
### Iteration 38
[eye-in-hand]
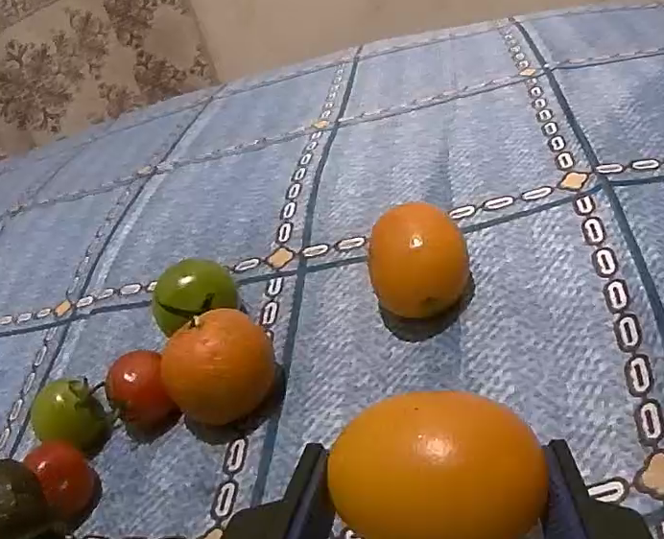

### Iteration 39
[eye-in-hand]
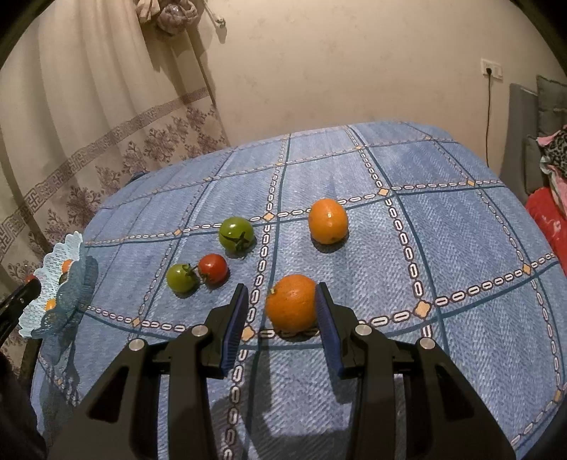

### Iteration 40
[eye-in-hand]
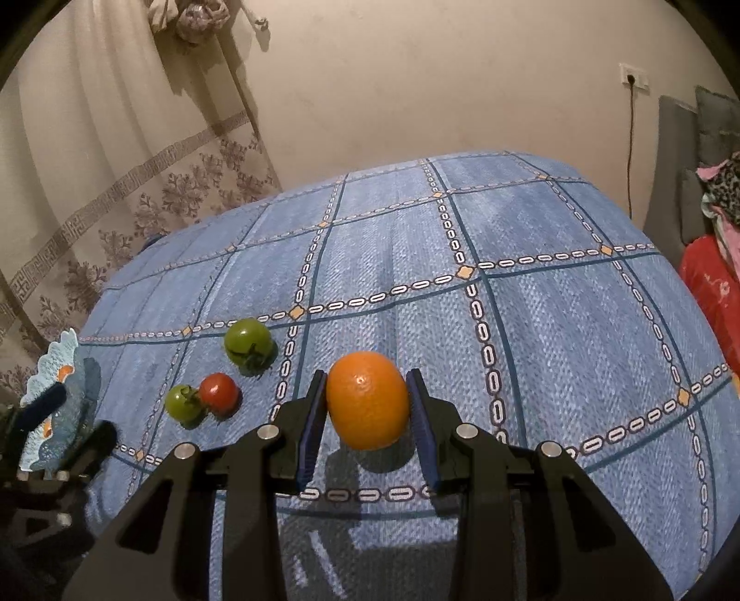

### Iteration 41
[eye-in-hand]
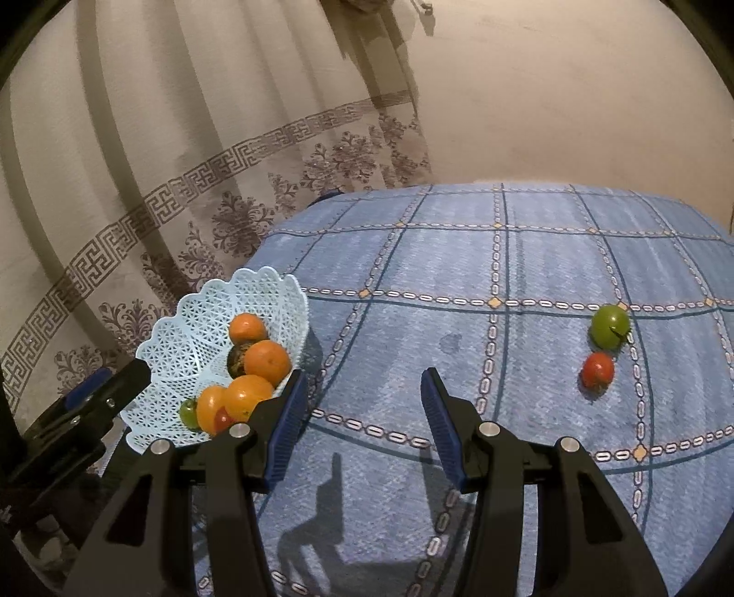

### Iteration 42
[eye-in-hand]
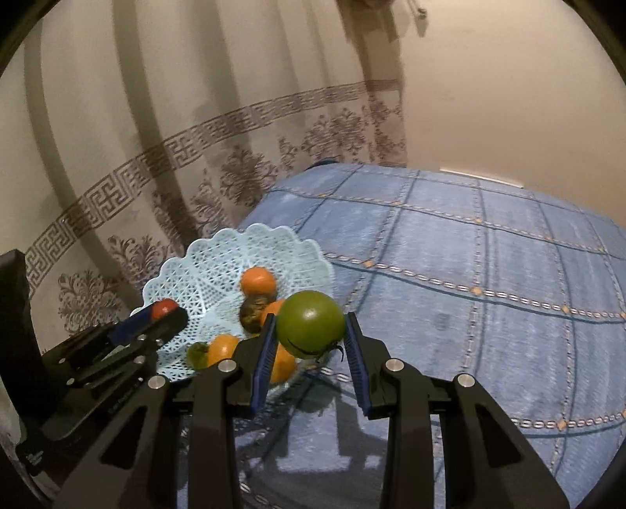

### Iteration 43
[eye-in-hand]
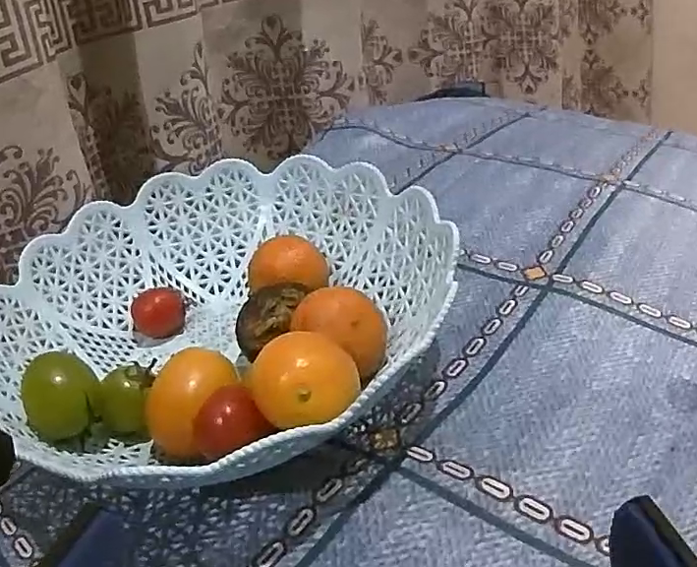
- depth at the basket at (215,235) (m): 0.33
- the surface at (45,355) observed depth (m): 0.21
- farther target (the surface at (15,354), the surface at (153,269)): surface at (153,269)
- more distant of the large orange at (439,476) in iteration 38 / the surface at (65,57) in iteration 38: surface at (65,57) in iteration 38
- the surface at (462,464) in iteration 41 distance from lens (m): 0.07
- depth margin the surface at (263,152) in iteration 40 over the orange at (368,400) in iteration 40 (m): 0.82
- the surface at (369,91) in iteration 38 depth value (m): 0.37
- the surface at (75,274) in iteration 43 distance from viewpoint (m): 0.30
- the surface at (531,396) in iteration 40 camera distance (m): 0.12
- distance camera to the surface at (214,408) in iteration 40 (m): 0.15
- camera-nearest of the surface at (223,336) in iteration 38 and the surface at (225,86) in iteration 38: surface at (223,336) in iteration 38
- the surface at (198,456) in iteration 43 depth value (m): 0.21
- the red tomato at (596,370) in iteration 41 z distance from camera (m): 0.13
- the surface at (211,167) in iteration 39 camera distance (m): 0.40
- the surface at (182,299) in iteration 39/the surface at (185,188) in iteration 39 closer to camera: surface at (182,299) in iteration 39
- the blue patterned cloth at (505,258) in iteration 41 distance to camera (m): 0.26
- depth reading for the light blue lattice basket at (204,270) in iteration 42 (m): 0.28
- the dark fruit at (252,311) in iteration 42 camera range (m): 0.21
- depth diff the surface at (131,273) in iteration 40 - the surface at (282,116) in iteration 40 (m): -0.44
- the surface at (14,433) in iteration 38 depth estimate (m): 0.23
